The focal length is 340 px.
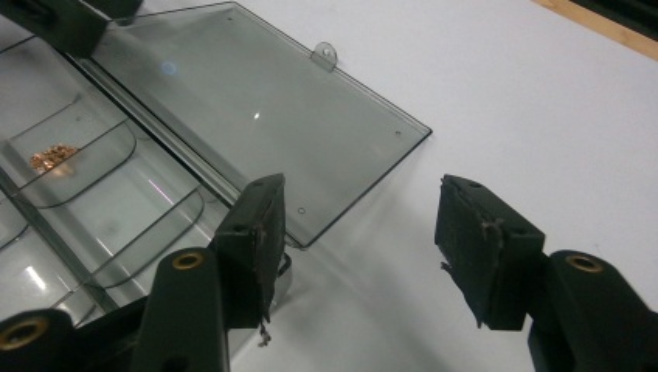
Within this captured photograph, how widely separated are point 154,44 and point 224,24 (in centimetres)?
5.2

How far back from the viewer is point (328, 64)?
238 mm

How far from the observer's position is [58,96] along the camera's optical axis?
0.21 meters

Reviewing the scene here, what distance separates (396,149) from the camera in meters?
0.21

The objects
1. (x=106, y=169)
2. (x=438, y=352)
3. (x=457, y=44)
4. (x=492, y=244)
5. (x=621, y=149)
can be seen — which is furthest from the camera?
(x=457, y=44)

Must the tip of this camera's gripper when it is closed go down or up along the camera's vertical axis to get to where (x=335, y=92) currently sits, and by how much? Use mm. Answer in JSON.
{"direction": "up", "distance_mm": 69}

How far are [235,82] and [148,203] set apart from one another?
97 mm

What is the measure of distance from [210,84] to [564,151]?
9.22 inches

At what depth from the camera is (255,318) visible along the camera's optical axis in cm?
7.5

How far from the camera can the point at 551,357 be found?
62mm

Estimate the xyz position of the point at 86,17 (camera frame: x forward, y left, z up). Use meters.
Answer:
(0.153, 0.111, 0.077)

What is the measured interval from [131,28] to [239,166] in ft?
0.48

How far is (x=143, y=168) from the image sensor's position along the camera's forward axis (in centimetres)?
18.9

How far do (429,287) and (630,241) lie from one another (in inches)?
4.83

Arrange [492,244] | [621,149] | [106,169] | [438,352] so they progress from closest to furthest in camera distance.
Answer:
[492,244], [438,352], [106,169], [621,149]

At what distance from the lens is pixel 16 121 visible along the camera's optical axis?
200 millimetres

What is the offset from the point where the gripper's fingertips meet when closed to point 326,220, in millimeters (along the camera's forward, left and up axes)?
(70, 10, -13)

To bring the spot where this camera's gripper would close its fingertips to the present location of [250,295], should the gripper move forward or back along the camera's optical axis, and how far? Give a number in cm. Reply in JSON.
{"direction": "back", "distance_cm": 3.9}

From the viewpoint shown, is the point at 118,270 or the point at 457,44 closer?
the point at 118,270

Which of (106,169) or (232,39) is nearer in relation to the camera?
(106,169)

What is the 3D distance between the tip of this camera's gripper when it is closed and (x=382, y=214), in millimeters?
77

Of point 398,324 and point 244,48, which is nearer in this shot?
point 398,324

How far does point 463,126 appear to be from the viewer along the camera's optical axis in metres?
0.22

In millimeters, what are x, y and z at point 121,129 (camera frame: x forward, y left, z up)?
(186, 114, 31)

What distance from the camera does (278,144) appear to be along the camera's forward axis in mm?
204

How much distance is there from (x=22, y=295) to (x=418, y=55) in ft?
0.89

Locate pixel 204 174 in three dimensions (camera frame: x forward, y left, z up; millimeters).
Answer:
(140, 52, 5)
